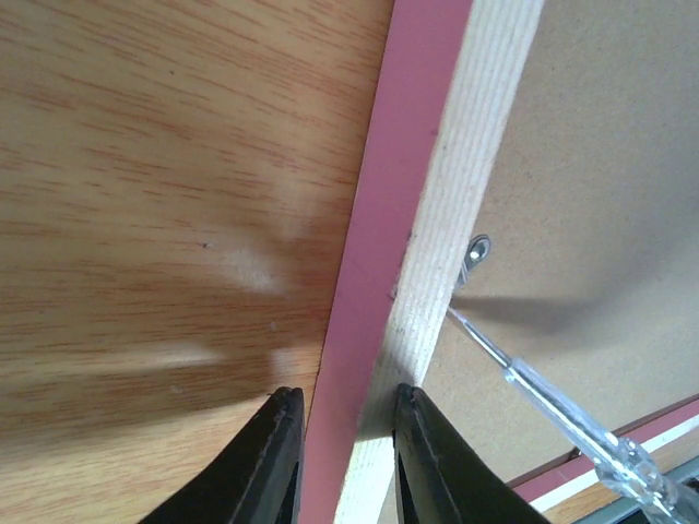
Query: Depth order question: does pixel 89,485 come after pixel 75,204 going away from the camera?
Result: yep
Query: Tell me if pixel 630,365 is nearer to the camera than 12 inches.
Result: yep
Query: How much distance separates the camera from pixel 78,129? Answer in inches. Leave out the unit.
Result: 2.4
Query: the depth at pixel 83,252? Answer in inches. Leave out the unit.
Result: 2.7
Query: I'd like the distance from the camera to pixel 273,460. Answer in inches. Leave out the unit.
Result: 2.5
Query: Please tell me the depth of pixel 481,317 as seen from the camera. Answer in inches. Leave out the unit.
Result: 4.6
